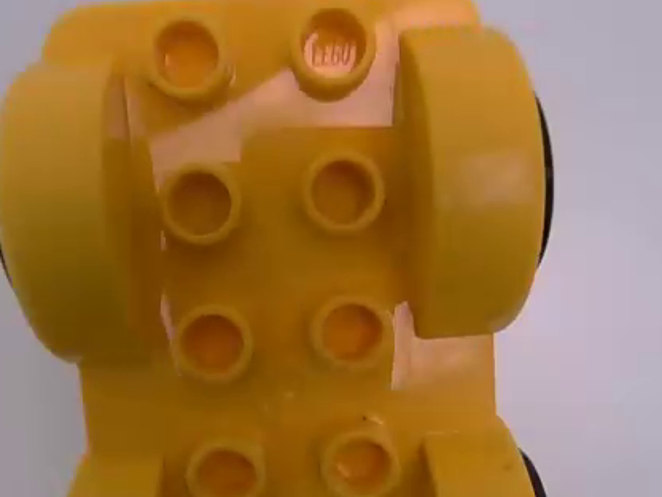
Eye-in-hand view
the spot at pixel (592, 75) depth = 23 centimeters
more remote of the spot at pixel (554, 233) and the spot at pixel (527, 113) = the spot at pixel (554, 233)
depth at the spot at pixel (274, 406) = 7 centimeters
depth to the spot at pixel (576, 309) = 23 centimeters
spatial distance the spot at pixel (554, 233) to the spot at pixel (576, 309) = 3 centimeters
